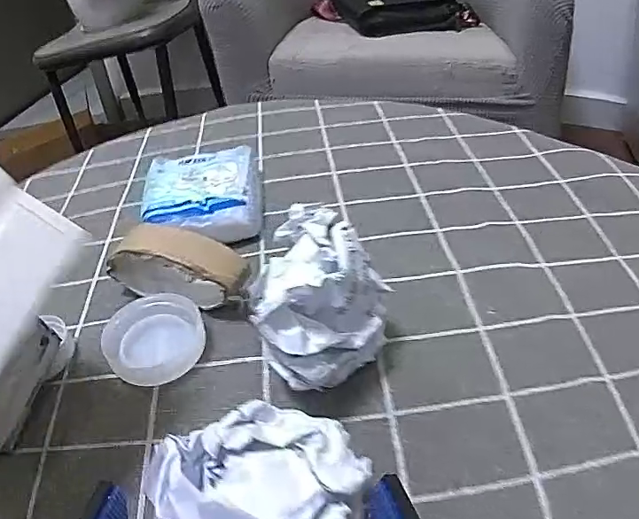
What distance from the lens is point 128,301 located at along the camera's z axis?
23.0cm

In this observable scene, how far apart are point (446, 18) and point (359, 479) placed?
1171 millimetres

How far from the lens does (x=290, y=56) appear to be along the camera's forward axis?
1.028 meters

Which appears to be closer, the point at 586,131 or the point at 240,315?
the point at 240,315

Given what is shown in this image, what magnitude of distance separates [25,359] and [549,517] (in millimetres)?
183

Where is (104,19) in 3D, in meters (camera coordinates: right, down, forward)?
(-0.550, -0.674, 1.292)

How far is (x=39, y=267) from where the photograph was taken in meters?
0.129

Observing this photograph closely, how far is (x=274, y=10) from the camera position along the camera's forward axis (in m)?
1.071

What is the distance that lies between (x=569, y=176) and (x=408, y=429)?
19.0 centimetres

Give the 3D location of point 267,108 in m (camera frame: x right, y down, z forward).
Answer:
(-0.035, -0.110, 0.383)

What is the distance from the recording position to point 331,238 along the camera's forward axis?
0.167 metres

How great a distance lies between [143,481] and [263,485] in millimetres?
63

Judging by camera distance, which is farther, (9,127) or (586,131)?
(9,127)

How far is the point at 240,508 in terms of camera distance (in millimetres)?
111

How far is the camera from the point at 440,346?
193 mm

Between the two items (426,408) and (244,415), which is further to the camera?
(426,408)

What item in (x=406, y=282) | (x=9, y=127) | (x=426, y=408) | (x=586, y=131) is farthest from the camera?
(x=9, y=127)

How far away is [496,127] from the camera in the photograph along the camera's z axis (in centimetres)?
33.6

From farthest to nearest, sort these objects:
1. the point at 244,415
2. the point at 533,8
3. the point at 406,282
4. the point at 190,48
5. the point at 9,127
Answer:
the point at 9,127 > the point at 190,48 > the point at 533,8 > the point at 406,282 > the point at 244,415

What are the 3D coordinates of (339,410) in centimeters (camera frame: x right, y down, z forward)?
(0.7, 4.9, 17.4)

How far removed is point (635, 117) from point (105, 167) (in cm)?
148.6

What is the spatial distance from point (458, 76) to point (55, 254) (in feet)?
3.177

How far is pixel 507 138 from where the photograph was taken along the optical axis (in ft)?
1.061
